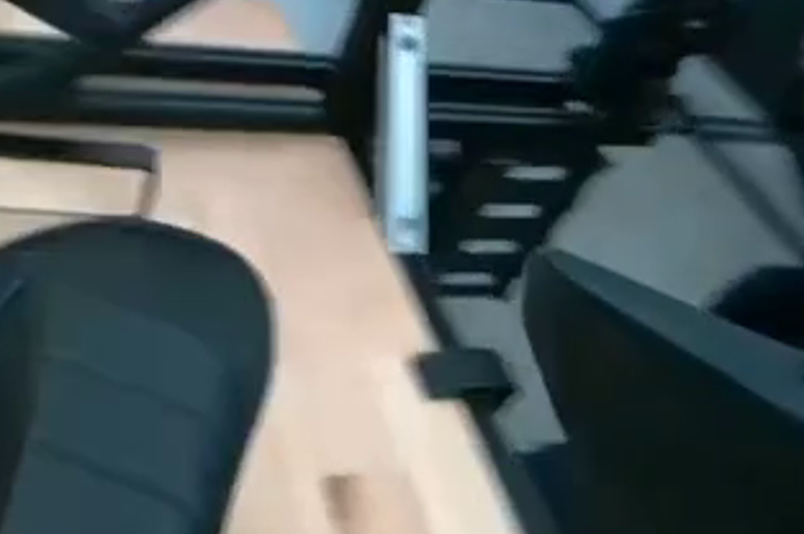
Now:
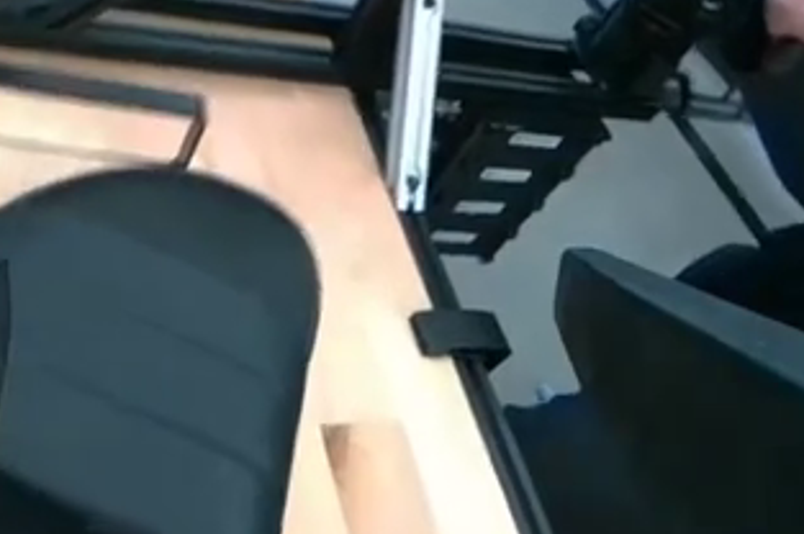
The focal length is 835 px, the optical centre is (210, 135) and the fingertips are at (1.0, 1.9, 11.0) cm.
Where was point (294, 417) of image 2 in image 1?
[236, 457]
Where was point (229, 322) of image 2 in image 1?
[174, 366]
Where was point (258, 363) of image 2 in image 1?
[200, 405]
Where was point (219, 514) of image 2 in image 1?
out of view
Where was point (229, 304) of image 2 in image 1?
[176, 348]
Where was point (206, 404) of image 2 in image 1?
[133, 445]
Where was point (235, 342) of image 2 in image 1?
[177, 386]
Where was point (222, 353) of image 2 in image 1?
[164, 397]
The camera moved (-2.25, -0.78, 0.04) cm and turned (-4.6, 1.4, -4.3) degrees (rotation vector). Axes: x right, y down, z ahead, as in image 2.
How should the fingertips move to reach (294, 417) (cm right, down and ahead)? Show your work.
Match in image 1: (236, 457)
Lens distortion: small
Without the rotation = (236, 457) rotated by (4.6, -1.4, 4.3) degrees = (194, 382)
Disparity in x = 194 - 294 = -100 px
Pixels from centre = 194 - 210 = -16 px
Depth = (focal length × move right - pixels from centre × move ahead) / disparity = (835 × (-2.25) - (-16) × 0.04) / (-100) = (-1878.75 - (-0.64)) / (-100) = -1878.11 / (-100) = 18.8 cm
Right of the camera = (x - centre x) × depth / focal length = (294 - 210) × 18.8 / 835 = 1.9 cm
Down from the camera = (y - centre y) × depth / focal length = (417 - 135) × 18.8 / 835 = 6.3 cm
Offset = (right, down, depth) - fingertips = (1.9, 6.3, 18.8) - (1.0, 1.9, 11.0) = (0.9, 4.4, 7.8) cm
Is that point where the fingertips would close? no
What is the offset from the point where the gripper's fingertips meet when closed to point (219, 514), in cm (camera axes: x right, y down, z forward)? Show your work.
Match in image 1: out of view, so can't triangulate
Depth by eye ≈ 15.2 cm
Right of the camera = (x - centre x) × depth / focal length = (219 - 210) × 15.2 / 835 = 0.2 cm
Down from the camera = (y - centre y) × depth / focal length = (514 - 135) × 15.2 / 835 = 6.9 cm
Offset = (right, down, depth) - fingertips = (0.2, 6.9, 15.2) - (1.0, 1.9, 11.0) = (-0.8, 5.0, 4.2) cm
Is that point where the fingertips would close? no
